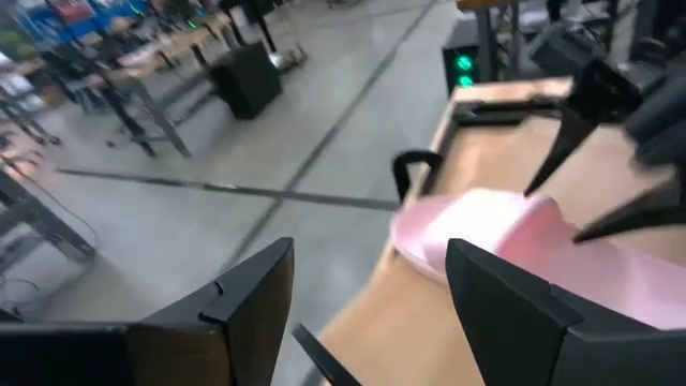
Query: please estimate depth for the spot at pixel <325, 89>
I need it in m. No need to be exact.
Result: That's 3.39m.
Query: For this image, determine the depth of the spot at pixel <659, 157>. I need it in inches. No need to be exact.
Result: About 9in.
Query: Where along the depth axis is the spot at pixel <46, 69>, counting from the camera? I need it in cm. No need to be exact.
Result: 358cm.
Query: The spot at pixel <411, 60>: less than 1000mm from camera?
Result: no
